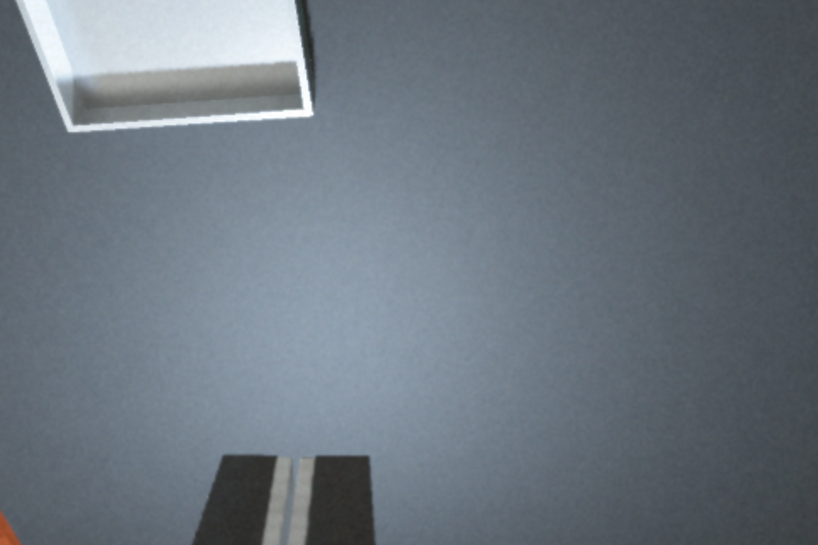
Compared with the fingertips, the tray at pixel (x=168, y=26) sits off to the side by nine centimetres to the left.
To be in line with the spot at pixel (x=226, y=266), the fingertips should slide nine centimetres to the left.
You point straight at the spot at pixel (x=576, y=2) after moving eleven centimetres to the right and one centimetre up.
